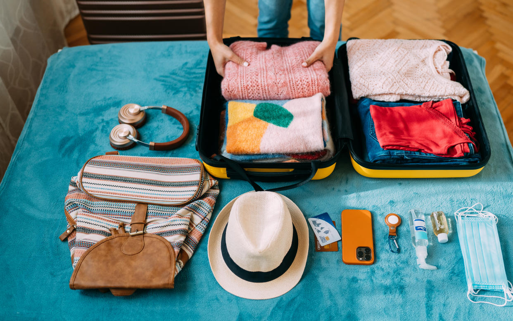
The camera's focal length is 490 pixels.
(1) Compute the depth of the beige headphones in camera coordinates.
Solution: 1.38 meters
(2) Between the open suitcase at (339, 131) and the straw fedora hat at (258, 245), how far is it?
Solution: 0.37 meters
(3) Give me the range from the camera to the open suitcase.
Solution: 1.24 meters
(4) Distance from the striped backpack at (135, 221) to the beige headphones at (136, 121)?
Solution: 0.33 meters
(5) distance camera the straw fedora hat
Solution: 1.06 meters
